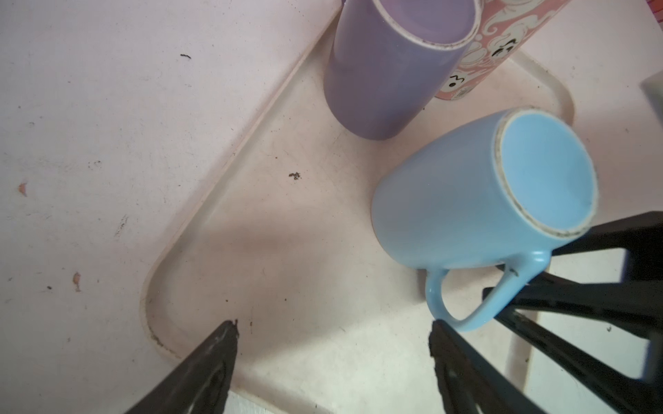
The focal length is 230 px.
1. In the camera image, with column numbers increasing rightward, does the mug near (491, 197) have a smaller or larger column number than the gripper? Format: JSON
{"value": "larger"}
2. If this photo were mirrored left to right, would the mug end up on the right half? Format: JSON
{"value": "no"}
